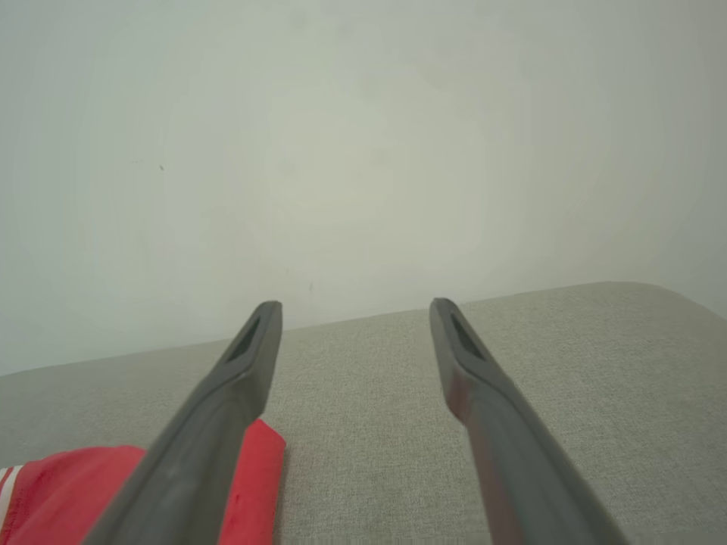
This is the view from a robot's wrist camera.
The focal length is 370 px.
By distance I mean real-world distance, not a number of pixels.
Q: How far apart, point to point, are the spot at pixel (696, 522) and the spot at pixel (325, 86)? A rough figure will do. Tell me briefly.
A: Close to 0.60 m.
Q: What's the spatial distance between the spot at pixel (645, 489) and the spot at pixel (375, 447)? A rough figure will do. Tell me briefly.
A: approx 0.17 m
Q: How far away does the spot at pixel (605, 296) sit from the point where this was shot? A rough figure will do. Tell me briefly.
A: Around 0.43 m.
